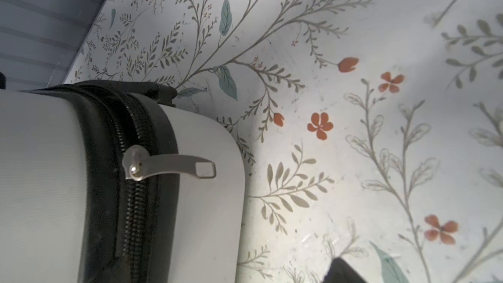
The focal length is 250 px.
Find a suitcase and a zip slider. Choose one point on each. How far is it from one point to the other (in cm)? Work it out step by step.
Suitcase: pixel (59, 234), depth: about 10.2 cm
Zip slider: pixel (142, 166), depth: about 11.0 cm
Difference in the image plane: about 3.9 cm
Depth difference = 11.0 - 10.2 = 0.8 cm
Straight-line distance = sqrt(difference in the image plane^2 + depth difference^2) = sqrt(3.9^2 + 0.8^2) = 4.0 cm
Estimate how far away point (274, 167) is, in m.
0.190
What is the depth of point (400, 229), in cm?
13.8
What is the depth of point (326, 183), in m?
0.165
